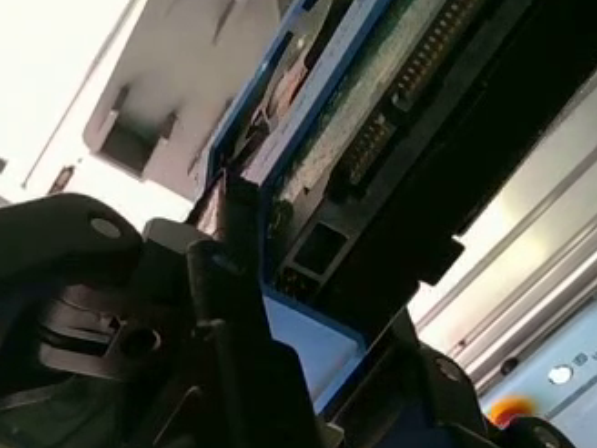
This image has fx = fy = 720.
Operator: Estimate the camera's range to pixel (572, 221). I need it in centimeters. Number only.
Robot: 52.2
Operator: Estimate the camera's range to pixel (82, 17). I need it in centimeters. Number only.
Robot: 43.7
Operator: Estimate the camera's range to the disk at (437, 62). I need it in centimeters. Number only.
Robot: 12.2
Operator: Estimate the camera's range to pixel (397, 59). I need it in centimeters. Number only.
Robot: 12.6
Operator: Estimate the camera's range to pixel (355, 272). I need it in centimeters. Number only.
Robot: 13.4
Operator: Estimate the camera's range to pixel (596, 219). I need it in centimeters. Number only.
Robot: 52.2
